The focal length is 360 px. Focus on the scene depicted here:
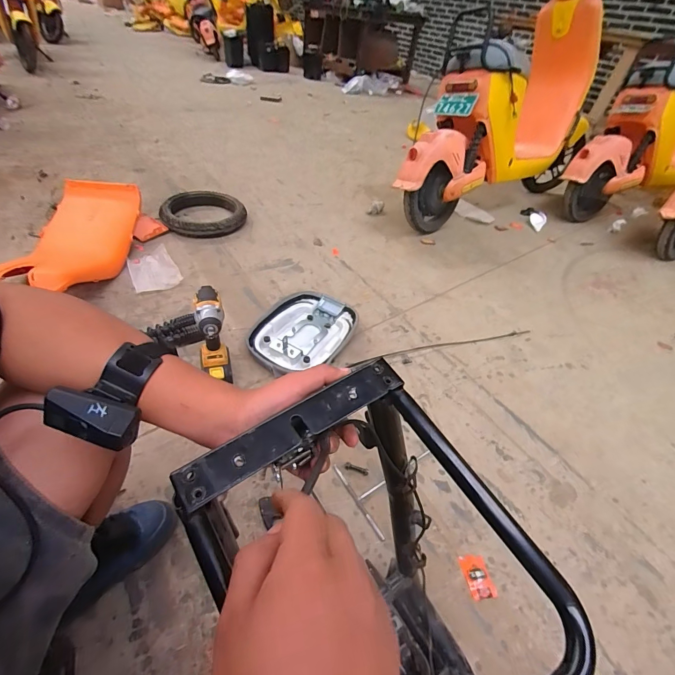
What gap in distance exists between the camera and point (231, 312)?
3.858ft

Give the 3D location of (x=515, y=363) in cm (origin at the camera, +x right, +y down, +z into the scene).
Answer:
(57.1, 8.7, 118.8)

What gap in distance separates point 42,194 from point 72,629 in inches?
69.36

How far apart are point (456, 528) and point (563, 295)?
1193 millimetres

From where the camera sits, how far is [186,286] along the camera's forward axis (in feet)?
4.077

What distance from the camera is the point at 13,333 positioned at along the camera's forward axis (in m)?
0.287

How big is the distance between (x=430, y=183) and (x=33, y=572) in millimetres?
1735

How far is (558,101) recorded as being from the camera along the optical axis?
197.7 centimetres

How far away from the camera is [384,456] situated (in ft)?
1.350

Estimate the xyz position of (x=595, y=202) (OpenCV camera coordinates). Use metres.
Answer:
(1.451, -0.755, 2.144)

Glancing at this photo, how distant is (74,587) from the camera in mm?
383

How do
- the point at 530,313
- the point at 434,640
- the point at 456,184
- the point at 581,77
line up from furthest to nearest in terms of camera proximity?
the point at 581,77 → the point at 456,184 → the point at 530,313 → the point at 434,640

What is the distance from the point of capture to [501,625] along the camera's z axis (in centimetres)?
64.0

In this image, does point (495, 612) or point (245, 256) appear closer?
point (495, 612)

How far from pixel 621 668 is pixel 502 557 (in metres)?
0.227

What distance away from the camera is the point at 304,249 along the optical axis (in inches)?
62.10

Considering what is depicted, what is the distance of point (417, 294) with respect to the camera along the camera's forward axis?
1425 mm

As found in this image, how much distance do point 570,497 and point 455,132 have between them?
1.471m

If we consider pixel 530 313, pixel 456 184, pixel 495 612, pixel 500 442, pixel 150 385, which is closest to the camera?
pixel 150 385

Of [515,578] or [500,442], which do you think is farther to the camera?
[500,442]

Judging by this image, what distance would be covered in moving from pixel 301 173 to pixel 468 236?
1054 millimetres

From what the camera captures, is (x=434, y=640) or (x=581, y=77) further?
(x=581, y=77)

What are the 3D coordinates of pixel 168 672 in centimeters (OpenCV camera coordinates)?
(-26.7, 52.7, 52.4)
